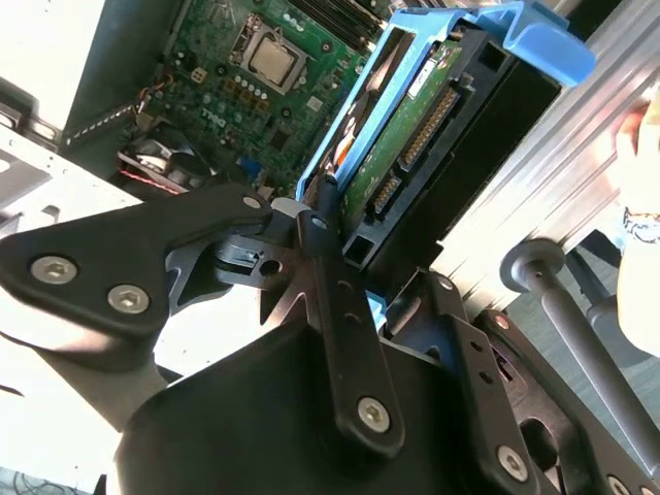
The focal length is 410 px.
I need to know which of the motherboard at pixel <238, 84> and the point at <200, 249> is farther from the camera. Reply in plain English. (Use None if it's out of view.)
I think the motherboard at pixel <238, 84>.
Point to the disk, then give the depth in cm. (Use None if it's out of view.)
<407, 144>, 11.9 cm
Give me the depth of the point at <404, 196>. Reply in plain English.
I'd estimate 12.1 cm.
